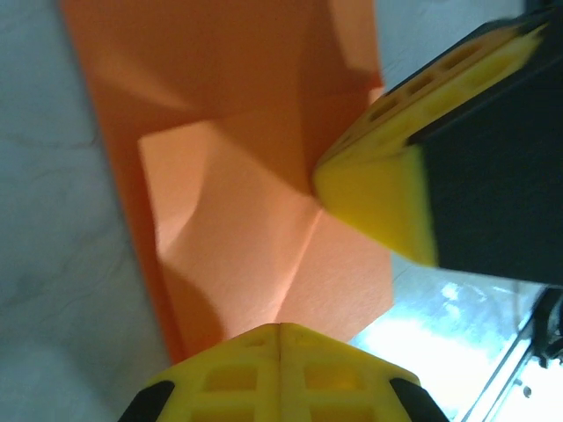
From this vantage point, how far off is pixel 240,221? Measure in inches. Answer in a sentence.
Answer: Pixel 240,221 lies at roughly 3.8in from the camera.
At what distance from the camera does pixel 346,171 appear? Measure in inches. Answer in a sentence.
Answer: The distance from the camera to pixel 346,171 is 3.6in.
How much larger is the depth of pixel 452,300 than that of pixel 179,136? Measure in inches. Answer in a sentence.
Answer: With pixel 179,136 set to zero depth, pixel 452,300 sits at 4.2in.
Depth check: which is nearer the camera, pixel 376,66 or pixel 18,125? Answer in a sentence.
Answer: Pixel 376,66 and pixel 18,125 differ in depth, and the closer of them is pixel 18,125.
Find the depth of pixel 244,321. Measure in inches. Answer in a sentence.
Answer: Measured from the camera, pixel 244,321 is 4.1in away.
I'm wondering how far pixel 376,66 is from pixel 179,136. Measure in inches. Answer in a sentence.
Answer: The vector from pixel 179,136 to pixel 376,66 has a length of 3.0in.
